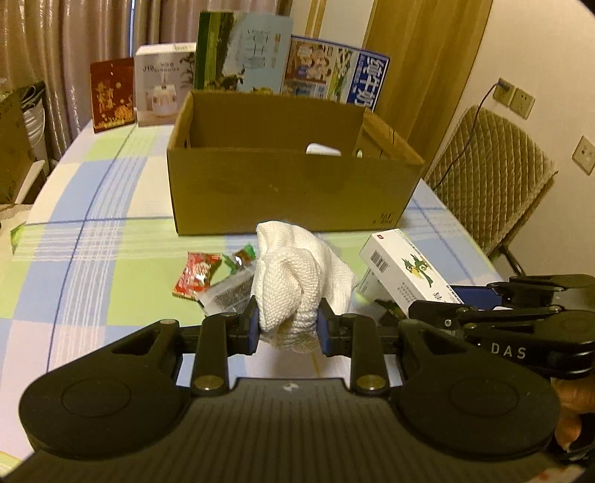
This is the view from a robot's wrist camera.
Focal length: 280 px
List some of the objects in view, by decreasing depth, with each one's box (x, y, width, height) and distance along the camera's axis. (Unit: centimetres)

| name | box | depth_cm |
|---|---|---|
| beige quilted chair | [425, 106, 132, 167] | 75.0 |
| white product box | [135, 43, 61, 83] | 47.9 |
| white plastic object | [306, 143, 35, 13] | 47.8 |
| red candy packet | [173, 252, 50, 48] | 30.1 |
| brown cardboard box | [167, 91, 257, 144] | 29.2 |
| clear plastic packet | [196, 264, 59, 52] | 28.4 |
| white product box | [360, 229, 103, 86] | 20.0 |

